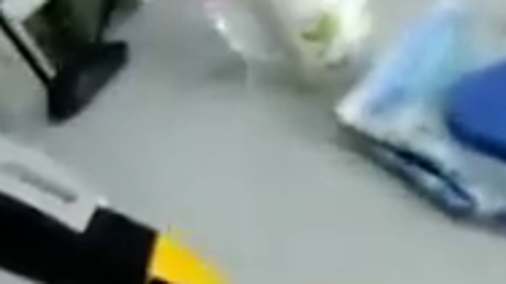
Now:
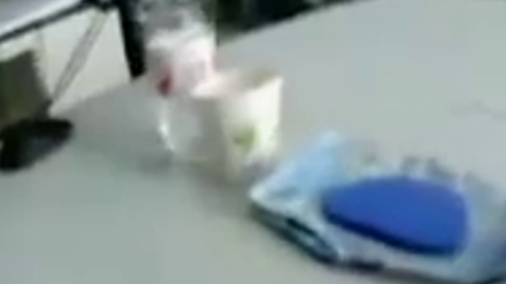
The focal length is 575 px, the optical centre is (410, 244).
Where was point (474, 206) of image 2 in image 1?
out of view
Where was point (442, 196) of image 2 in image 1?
out of view
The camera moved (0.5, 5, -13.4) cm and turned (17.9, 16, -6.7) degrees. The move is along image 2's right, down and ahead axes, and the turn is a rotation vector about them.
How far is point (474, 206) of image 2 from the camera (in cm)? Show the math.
In image 1: out of view, so can't triangulate
Estimated depth ≈ 40.7 cm
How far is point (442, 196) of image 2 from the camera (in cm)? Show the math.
In image 1: out of view, so can't triangulate
Estimated depth ≈ 41.1 cm
